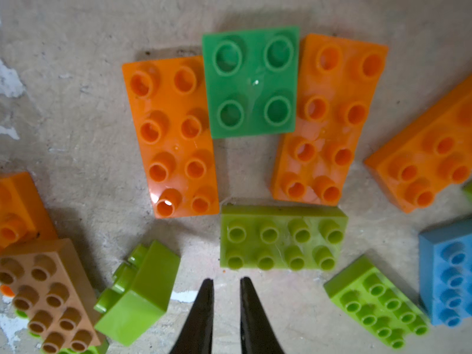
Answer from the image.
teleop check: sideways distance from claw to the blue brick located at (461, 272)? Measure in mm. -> Right 130mm.
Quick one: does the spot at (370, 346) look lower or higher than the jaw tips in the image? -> Lower.
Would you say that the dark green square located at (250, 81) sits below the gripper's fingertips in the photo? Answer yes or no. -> No.
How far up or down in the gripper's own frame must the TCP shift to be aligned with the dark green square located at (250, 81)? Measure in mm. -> Up 84mm.
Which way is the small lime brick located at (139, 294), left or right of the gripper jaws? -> Left.
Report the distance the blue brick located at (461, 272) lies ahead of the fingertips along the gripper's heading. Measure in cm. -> 1.4cm.
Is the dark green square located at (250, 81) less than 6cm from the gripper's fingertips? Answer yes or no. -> No.
